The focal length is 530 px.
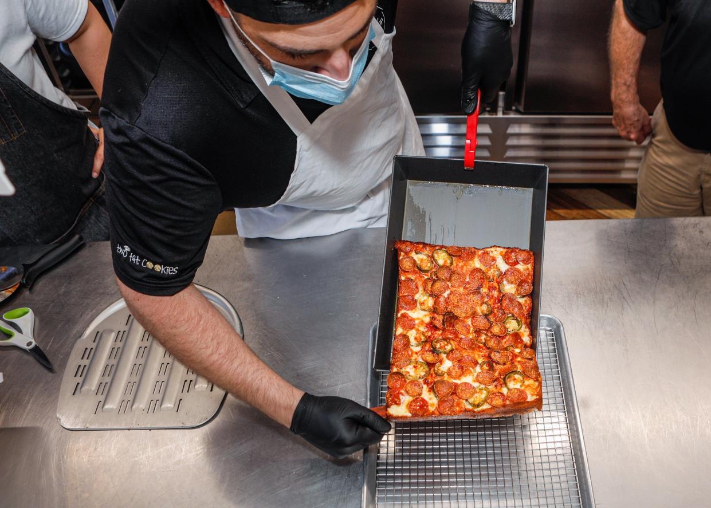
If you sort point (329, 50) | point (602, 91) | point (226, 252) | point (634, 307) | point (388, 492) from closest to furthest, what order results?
point (329, 50) < point (388, 492) < point (634, 307) < point (226, 252) < point (602, 91)

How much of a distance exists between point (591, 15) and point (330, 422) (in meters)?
2.35

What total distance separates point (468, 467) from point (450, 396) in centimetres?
16

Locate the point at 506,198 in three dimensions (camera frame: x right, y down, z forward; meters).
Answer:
(0.40, -0.15, 1.39)

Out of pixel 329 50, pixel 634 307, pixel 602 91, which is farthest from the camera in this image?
pixel 602 91

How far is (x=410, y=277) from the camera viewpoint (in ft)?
4.52

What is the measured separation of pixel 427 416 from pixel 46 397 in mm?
1000

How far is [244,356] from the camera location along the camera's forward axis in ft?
3.98

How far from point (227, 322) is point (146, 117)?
1.64 ft

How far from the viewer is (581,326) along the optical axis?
1410mm

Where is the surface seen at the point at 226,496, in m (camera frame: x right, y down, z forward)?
(-0.30, 0.56, 1.21)

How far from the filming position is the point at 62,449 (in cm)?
130

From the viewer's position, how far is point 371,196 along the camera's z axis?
1715mm

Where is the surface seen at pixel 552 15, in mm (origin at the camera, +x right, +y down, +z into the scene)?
(936, -1131, 2502)

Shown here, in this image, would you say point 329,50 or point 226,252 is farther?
point 226,252

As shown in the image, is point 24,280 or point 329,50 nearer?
point 329,50

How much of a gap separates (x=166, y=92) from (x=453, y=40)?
1946mm

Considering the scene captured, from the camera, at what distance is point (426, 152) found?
3.07 metres

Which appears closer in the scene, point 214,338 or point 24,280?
point 214,338

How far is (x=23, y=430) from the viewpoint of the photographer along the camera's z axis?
134 centimetres

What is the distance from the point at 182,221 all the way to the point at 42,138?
38.3 inches

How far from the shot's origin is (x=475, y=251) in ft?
4.52

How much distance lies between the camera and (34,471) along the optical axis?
4.17 feet
